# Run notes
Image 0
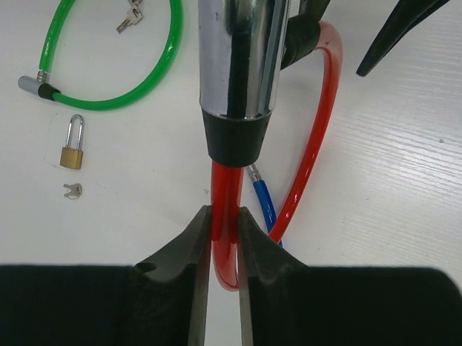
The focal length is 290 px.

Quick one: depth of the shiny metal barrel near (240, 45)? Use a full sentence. Seen from the camera, the shiny metal barrel near (240, 45) lies at a depth of 7.5 cm.
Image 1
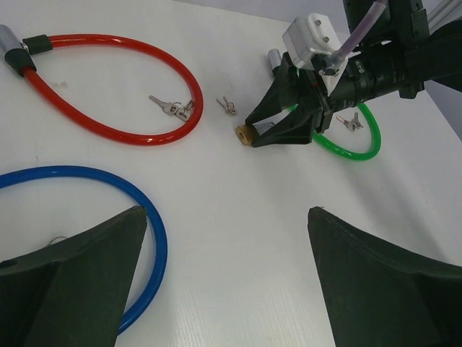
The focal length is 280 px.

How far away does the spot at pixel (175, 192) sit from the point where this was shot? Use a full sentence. The photo places the spot at pixel (175, 192) at a depth of 32.4 cm.
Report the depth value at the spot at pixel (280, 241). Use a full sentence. The z-distance from the camera to the spot at pixel (280, 241) is 34.8 cm.
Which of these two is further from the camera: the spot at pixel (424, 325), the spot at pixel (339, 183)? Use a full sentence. Of the spot at pixel (424, 325) and the spot at pixel (339, 183), the one with the larger depth is the spot at pixel (339, 183).
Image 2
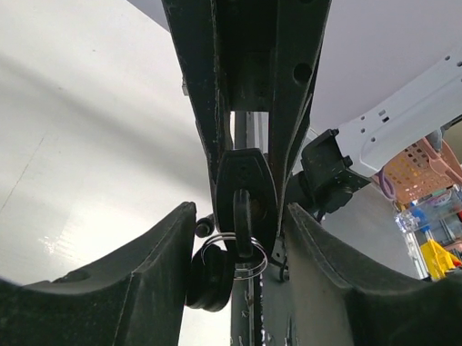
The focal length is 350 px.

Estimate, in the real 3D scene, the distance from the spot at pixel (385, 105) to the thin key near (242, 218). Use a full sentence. Taking depth into account, the spot at pixel (385, 105) and the thin key near (242, 218) are 34.8 cm apart.
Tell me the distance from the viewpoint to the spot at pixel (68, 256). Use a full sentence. The spot at pixel (68, 256) appears at a camera distance of 30.1 cm.
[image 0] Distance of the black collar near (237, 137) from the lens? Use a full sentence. The distance from the camera to the black collar near (237, 137) is 9.2 cm.
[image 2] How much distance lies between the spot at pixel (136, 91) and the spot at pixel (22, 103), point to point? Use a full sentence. Between the spot at pixel (136, 91) and the spot at pixel (22, 103), the distance is 15.0 cm.
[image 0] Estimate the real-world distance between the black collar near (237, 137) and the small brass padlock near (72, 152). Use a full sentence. Between the black collar near (237, 137) and the small brass padlock near (72, 152), the distance is 36.3 cm.
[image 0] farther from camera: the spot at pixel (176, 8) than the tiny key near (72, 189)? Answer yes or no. No.
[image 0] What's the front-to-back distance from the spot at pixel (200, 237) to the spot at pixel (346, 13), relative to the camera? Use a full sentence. The spot at pixel (346, 13) sits deeper in the scene than the spot at pixel (200, 237), by 16.9 cm.
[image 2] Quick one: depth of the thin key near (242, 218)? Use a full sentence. The distance between the lens and the thin key near (242, 218) is 12.4 cm.
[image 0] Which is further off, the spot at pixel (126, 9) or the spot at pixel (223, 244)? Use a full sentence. Of the spot at pixel (126, 9) and the spot at pixel (223, 244), the one with the larger depth is the spot at pixel (126, 9).
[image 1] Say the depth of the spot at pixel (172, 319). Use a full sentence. Relative to the camera, the spot at pixel (172, 319) sits at a depth of 26.4 cm.
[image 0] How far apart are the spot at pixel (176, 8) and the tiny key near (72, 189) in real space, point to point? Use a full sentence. The estimated distance from the tiny key near (72, 189) to the spot at pixel (176, 8) is 27.2 cm.
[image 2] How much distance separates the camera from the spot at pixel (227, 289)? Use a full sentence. From where the picture was taken, the spot at pixel (227, 289) is about 12.4 cm away.
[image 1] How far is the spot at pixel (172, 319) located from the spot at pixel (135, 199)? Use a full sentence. Between the spot at pixel (172, 319) and the spot at pixel (135, 199), the distance is 12.5 cm.
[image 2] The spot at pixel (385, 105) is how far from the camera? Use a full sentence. The camera is separated from the spot at pixel (385, 105) by 40.7 cm.
